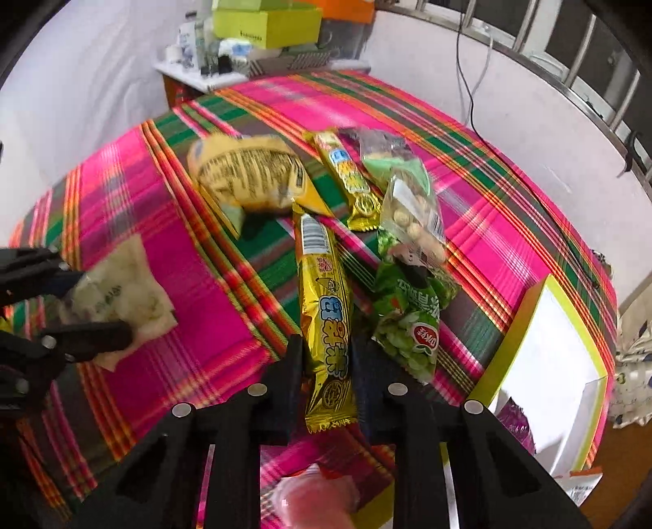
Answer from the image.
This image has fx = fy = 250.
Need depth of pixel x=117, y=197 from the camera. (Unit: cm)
17.9 cm

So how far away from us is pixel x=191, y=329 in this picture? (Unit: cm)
13.5 cm

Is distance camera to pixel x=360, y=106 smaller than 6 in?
no

